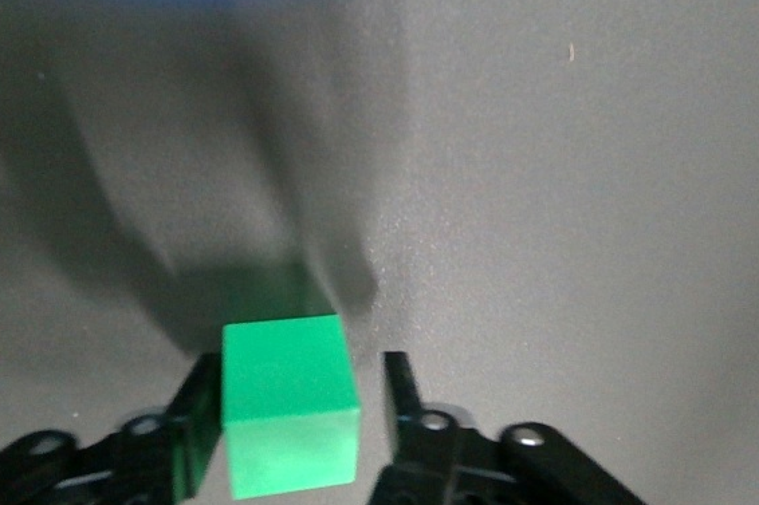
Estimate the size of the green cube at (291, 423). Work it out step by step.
Real size ≈ 4.7 cm
Edges: (279, 319), (300, 491)
Size in pixels = √((300 - 279)² + (491 - 319)²) = 173 px
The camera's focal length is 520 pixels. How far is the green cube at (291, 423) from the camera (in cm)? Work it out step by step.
Distance from the camera = focal length × real size / size in pixels = 520 × 4.7 / 173 = 14.1 cm
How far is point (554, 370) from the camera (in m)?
0.190
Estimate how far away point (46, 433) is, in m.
0.110
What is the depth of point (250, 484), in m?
0.138
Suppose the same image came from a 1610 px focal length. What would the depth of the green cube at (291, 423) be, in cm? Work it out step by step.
Distance from the camera = focal length × real size / size in pixels = 1610 × 4.7 / 173 = 43.7 cm
